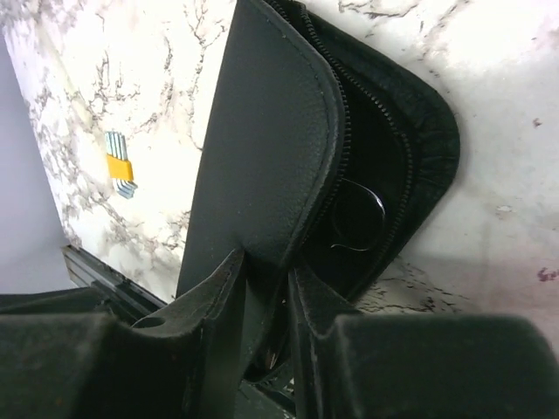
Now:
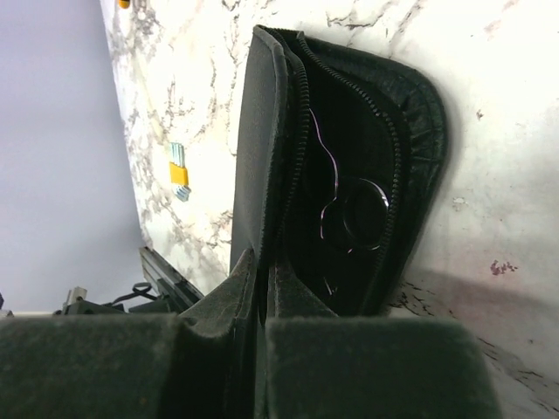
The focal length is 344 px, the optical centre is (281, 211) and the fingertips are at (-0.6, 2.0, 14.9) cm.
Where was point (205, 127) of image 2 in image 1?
[157, 115]
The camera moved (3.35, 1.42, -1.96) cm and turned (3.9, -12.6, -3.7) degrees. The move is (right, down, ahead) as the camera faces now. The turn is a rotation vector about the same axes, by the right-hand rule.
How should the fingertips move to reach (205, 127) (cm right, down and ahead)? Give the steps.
Same point in image 1: (157, 115)
Lens distortion: small
Corrected for the turn = (157, 115) rotated by (-3.9, 12.6, 3.7) degrees = (244, 139)
Shift in x = 244 - 205 = 39 px
Pixels from centre = 244 - 281 = -37 px
Depth = (focal length * move right - pixels from centre * move ahead) / shift = (344 * 3.35 - (-37) * (-1.96)) / 39 = (1152.4 - 72.52) / 39 = 1079.88 / 39 = 27.7 cm
Right of the camera = (x - centre x) * depth / focal length = (205 - 281) * 27.7 / 344 = -6.1 cm
Down from the camera = (y - centre y) * depth / focal length = (127 - 211) * 27.7 / 344 = -6.8 cm
From the fingertips = (right, down, depth) - fingertips = (-6.1, -6.8, 27.7) - (-0.6, 2.0, 14.9) = (-5.5, -8.8, 12.8) cm
Between the fingers? no
